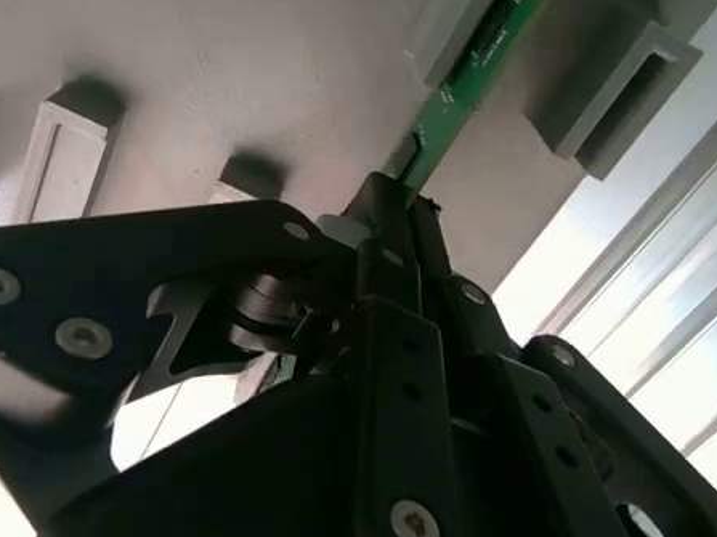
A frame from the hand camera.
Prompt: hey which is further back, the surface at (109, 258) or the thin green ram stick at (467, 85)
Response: thin green ram stick at (467, 85)

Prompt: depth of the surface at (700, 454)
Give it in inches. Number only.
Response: 9.8

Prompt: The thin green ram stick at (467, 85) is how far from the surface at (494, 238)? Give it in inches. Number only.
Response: 2.1

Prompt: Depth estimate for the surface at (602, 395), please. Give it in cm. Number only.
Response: 11.6

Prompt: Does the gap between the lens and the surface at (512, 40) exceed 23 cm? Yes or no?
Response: No

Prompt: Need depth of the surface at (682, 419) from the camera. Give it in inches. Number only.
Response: 9.4

